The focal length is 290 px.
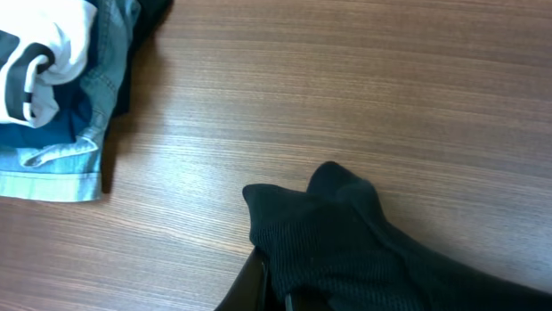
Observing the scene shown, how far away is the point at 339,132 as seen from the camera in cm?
35.8

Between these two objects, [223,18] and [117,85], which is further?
[223,18]

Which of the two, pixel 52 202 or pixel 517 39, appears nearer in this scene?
pixel 517 39

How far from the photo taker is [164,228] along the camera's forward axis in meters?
0.366

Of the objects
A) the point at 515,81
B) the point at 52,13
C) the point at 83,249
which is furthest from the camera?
the point at 83,249

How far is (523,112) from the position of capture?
0.334 metres

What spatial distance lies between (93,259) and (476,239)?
0.464 m

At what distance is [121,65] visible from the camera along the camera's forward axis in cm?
37.9

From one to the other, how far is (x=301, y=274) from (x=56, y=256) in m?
0.439

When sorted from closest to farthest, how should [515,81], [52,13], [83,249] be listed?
[52,13]
[515,81]
[83,249]

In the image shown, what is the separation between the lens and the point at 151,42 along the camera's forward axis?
0.418 metres

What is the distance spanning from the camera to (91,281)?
1.203 feet

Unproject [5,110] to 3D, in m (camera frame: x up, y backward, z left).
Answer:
(0.045, -0.288, 0.270)

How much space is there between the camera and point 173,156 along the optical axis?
1.253ft

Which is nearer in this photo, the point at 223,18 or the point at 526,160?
the point at 526,160

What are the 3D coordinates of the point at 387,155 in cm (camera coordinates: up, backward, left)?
(0.0, -34.6, -13.5)

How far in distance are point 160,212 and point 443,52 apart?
41.3cm

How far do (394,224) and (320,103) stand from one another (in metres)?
0.170

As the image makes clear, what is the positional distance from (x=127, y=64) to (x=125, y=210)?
0.202m

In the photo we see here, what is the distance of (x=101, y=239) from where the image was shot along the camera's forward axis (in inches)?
14.74

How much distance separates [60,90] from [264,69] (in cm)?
23.7

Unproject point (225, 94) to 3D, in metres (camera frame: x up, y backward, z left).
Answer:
(0.082, -0.388, 0.067)

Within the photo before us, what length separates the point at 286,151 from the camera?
0.363 meters
